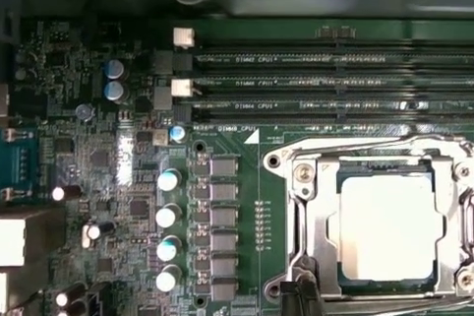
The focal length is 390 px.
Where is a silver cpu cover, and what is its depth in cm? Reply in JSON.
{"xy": [383, 208], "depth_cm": 16.2}
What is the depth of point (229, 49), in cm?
16.9
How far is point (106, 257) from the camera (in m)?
0.166
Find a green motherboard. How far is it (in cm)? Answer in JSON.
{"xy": [110, 141], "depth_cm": 16.8}
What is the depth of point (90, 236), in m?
0.154
